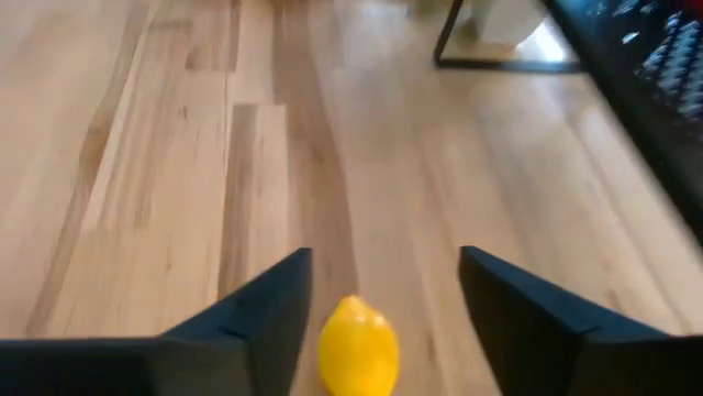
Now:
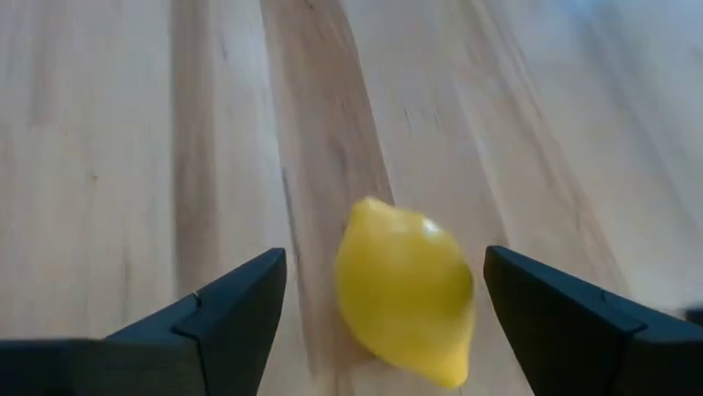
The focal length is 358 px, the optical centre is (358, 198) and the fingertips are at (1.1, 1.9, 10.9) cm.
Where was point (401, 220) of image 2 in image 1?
[363, 314]
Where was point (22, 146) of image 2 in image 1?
[129, 244]
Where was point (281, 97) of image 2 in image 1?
[293, 224]
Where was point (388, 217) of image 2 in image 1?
[356, 311]
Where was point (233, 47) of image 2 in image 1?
[265, 188]
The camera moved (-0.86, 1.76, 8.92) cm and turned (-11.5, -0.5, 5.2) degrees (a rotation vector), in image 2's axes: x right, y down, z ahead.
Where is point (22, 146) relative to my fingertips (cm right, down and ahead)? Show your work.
In image 1: (129, 244)
Lens distortion: small
Without the rotation = (129, 244) rotated by (11.5, 0.5, -5.2) degrees = (138, 192)
Disparity in x = 138 - 22 = 116 px
Pixels from centre = 138 - 358 = -220 px
Depth = (focal length * move right - pixels from centre * move ahead) / disparity = (358 * (-0.86) - (-220) * 8.92) / 116 = (-307.88 - (-1962.4)) / 116 = 1654.52 / 116 = 14.3 cm
Right of the camera: about -13.6 cm
Down from the camera: about -2.1 cm
From the fingertips = (right, down, depth) - fingertips = (-13.6, -2.1, 14.3) - (1.1, 1.9, 10.9) = (-14.7, -4.0, 3.4) cm
Between the fingers? no
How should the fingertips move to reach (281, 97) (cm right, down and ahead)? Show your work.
In image 1: (293, 224)
Lens distortion: small
Without the rotation = (293, 224) rotated by (11.5, 0.5, -5.2) degrees = (295, 158)
Disparity in y = 158 - 97 = 61 px
Pixels from centre = 158 - 198 = -40 px
Depth = (focal length * move down - pixels from centre * move ahead) / disparity = (358 * 1.76 - (-40) * 8.92) / 61 = (630.08 - (-356.8)) / 61 = 986.88 / 61 = 16.2 cm
Right of the camera = (x - centre x) * depth / focal length = (281 - 358) * 16.2 / 358 = -3.5 cm
Down from the camera = (y - centre y) * depth / focal length = (97 - 198) * 16.2 / 358 = -4.6 cm
From the fingertips = (right, down, depth) - fingertips = (-3.5, -4.6, 16.2) - (1.1, 1.9, 10.9) = (-4.6, -6.5, 5.3) cm
Between the fingers? no
